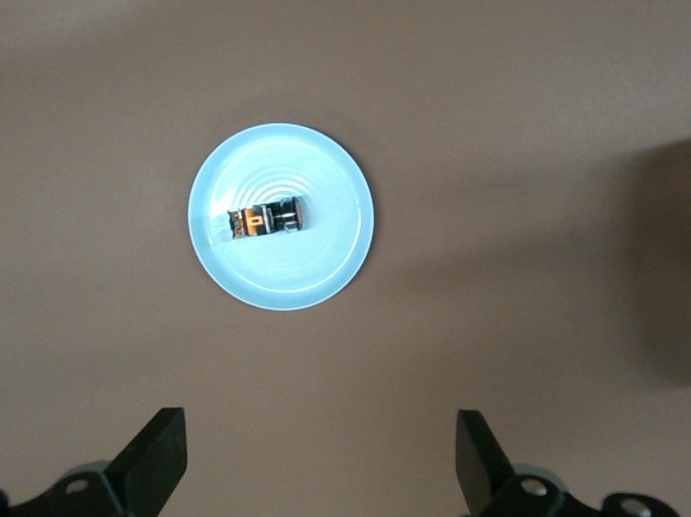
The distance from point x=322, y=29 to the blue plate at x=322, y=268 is 23.5 centimetres.
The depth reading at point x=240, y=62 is 45.4 centimetres.
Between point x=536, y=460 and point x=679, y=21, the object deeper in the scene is point x=536, y=460.
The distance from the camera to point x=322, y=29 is 44.6 centimetres.
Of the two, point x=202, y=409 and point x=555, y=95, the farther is point x=202, y=409.
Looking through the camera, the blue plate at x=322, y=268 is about 47.2 centimetres away.
